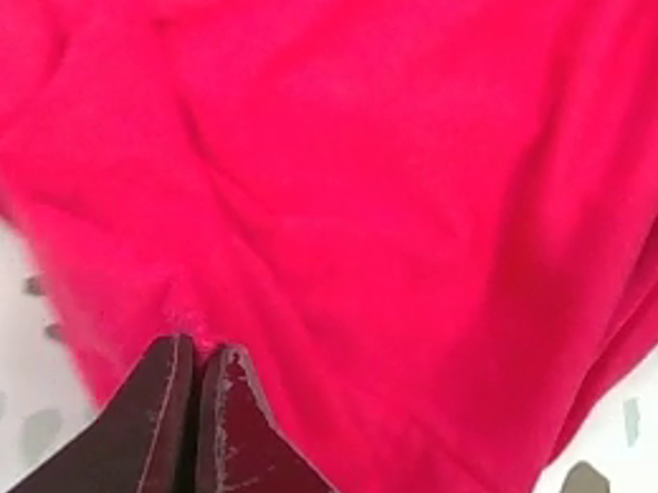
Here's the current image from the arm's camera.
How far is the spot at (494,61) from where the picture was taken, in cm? 25.6 centimetres
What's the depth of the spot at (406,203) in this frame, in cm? 25.0 centimetres
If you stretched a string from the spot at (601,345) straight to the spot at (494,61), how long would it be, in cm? 7.6 centimetres
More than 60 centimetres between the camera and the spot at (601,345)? No
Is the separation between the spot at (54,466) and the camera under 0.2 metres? Yes
